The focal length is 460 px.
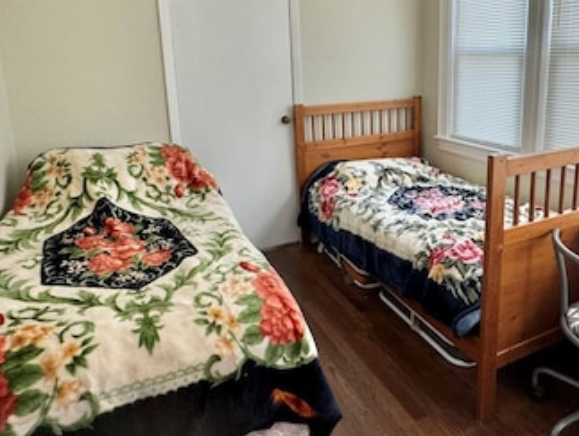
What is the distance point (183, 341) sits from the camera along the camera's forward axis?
141 centimetres

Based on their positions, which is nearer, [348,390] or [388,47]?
[348,390]

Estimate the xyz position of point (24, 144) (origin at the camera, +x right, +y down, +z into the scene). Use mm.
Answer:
(-1364, -420, 2706)

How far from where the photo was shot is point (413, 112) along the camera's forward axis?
3486 millimetres

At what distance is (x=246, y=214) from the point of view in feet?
10.8

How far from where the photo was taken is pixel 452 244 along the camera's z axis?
200cm

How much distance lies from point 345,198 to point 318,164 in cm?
53

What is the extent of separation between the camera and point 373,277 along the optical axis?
256cm

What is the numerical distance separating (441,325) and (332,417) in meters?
0.68

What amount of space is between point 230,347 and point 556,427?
110 cm

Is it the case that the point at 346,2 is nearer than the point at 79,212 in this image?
No

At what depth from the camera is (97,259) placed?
6.40 feet

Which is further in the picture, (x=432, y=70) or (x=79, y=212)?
(x=432, y=70)

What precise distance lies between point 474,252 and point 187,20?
2.10 meters

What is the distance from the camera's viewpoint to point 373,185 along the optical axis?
2954 mm

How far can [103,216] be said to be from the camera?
2.33 m

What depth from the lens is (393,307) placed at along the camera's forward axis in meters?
2.48

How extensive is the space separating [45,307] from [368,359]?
1300mm

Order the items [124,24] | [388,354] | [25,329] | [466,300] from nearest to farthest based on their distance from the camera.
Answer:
[25,329] < [466,300] < [388,354] < [124,24]

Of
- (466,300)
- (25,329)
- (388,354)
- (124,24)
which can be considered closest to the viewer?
(25,329)

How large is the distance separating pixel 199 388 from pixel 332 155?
219cm

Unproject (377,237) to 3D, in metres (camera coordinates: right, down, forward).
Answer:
(0.47, 0.09, 2.38)

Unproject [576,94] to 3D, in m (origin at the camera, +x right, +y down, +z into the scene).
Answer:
(1.56, -0.66, 2.22)
